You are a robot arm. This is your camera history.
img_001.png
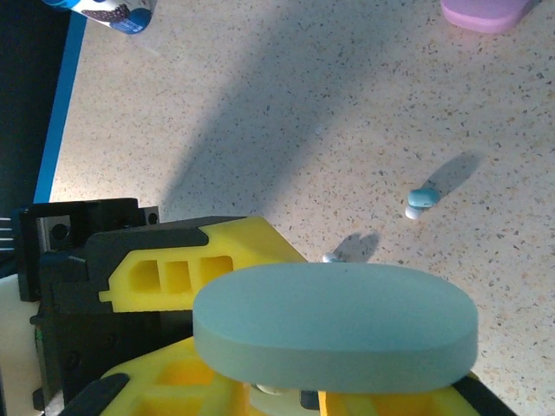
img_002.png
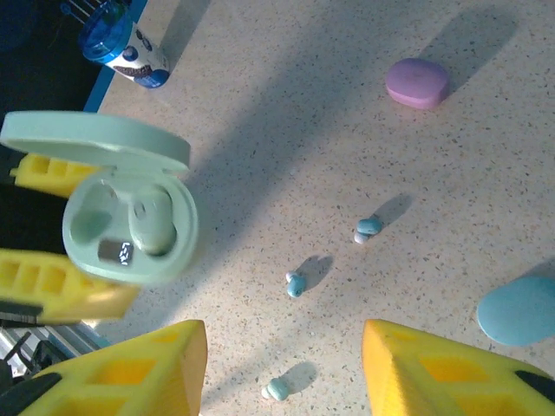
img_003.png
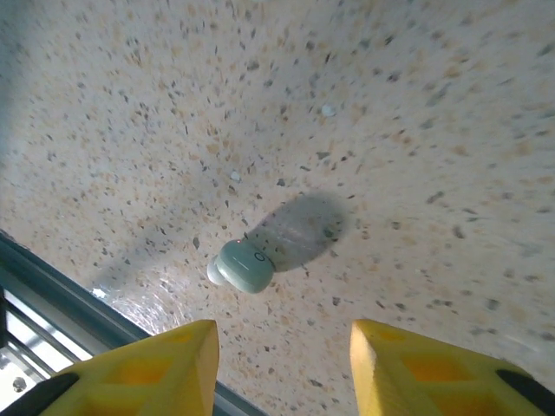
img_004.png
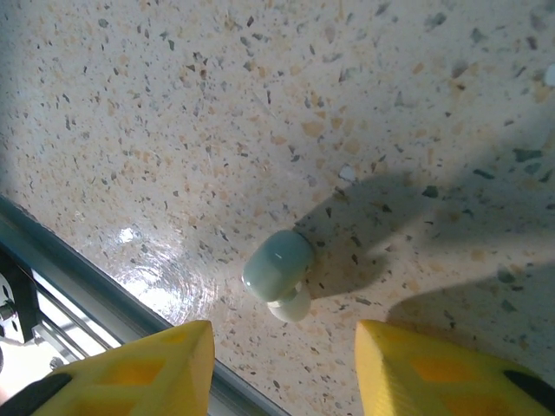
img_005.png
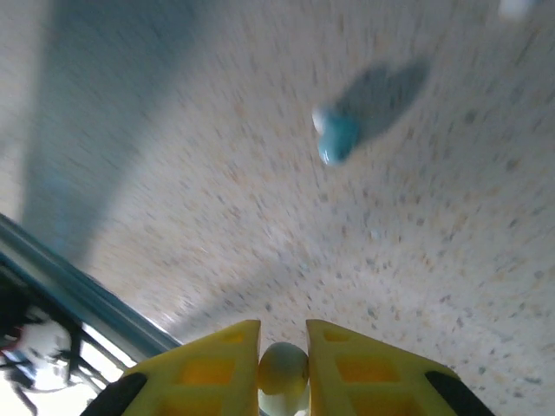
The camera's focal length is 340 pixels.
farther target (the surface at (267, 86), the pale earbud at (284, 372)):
The surface at (267, 86)
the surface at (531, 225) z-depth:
13 cm
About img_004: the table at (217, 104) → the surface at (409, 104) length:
5 cm
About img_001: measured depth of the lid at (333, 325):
6 cm
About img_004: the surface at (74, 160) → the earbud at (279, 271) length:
11 cm
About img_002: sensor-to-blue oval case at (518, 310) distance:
23 cm
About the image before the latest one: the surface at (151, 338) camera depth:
8 cm
